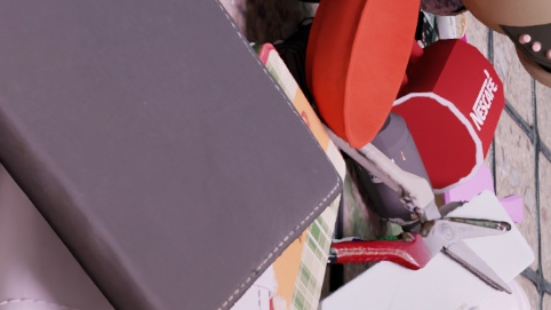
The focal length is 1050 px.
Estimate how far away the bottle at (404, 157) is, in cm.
76.4
